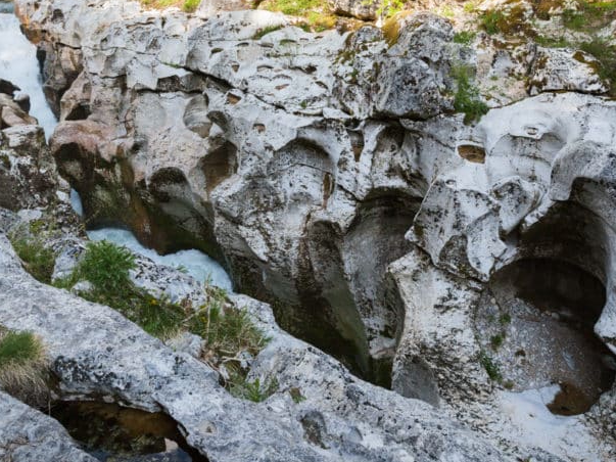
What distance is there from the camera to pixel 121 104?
12041 millimetres

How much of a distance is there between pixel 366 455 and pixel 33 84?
56.0ft

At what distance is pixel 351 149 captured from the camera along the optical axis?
7833mm

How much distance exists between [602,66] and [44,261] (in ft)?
29.4

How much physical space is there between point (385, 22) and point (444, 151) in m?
4.66

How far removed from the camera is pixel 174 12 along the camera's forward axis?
1247 cm

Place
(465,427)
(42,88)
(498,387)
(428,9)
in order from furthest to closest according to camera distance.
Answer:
(42,88) → (428,9) → (498,387) → (465,427)

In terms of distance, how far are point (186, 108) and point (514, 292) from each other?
25.5ft

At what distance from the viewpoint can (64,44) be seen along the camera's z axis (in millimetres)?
14404

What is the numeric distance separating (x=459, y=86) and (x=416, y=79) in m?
0.80

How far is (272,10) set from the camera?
1161 cm

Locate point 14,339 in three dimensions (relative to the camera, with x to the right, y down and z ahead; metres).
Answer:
(-2.68, 0.95, 4.55)

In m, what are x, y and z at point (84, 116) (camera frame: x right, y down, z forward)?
(-6.29, -3.31, 13.17)

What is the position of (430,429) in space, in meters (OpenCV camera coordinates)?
(1.17, 1.85, 4.78)

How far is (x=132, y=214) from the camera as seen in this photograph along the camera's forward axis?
38.8 ft

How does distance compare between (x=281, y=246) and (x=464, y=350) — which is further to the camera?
(x=281, y=246)

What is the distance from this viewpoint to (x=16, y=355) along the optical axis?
14.7 ft

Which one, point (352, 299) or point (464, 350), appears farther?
point (352, 299)

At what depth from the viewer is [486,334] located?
674 centimetres

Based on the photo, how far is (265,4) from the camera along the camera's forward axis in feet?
39.9

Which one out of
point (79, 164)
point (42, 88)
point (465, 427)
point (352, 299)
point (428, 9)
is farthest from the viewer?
point (42, 88)

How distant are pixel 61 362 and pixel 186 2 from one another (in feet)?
39.3

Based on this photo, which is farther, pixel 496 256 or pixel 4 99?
pixel 4 99
